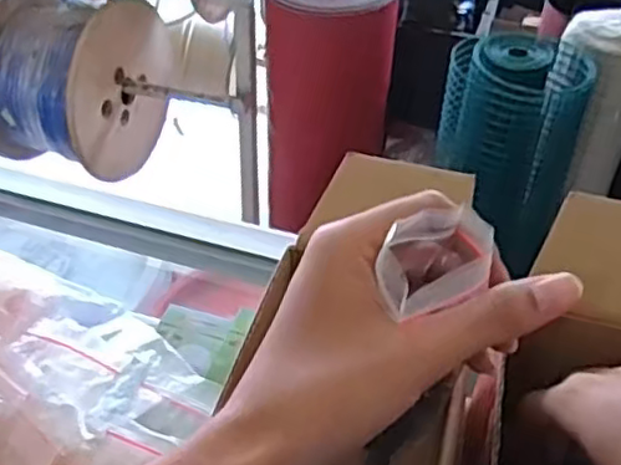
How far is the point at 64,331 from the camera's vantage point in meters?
0.35

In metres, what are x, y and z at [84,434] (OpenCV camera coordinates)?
(-0.099, 0.088, 0.324)

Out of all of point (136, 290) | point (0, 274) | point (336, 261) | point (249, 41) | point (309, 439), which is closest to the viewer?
point (309, 439)

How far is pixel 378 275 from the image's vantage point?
241 mm

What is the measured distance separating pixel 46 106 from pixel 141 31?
0.787 feet

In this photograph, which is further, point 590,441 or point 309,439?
point 590,441

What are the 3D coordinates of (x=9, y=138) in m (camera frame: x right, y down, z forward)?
(-0.589, -0.184, 1.432)

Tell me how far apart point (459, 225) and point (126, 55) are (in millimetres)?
1262

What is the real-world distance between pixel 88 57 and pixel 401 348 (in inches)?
46.72

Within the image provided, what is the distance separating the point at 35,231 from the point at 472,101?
0.60 metres

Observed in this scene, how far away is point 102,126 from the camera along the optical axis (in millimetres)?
1391

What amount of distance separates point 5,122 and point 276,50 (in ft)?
1.78

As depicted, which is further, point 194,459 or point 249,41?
point 249,41

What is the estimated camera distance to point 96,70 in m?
1.31

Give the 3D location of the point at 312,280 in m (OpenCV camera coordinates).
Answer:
(0.001, 0.015, 0.246)

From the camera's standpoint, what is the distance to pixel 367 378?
8.83 inches

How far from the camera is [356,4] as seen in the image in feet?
4.18

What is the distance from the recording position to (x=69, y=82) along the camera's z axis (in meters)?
1.25

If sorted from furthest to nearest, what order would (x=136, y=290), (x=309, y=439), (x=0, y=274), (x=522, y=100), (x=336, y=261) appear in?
1. (x=522, y=100)
2. (x=136, y=290)
3. (x=0, y=274)
4. (x=336, y=261)
5. (x=309, y=439)

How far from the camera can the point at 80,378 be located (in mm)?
336

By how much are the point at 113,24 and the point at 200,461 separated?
124.1 centimetres

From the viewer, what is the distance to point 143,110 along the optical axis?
1.49 meters

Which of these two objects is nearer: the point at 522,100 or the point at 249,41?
the point at 522,100
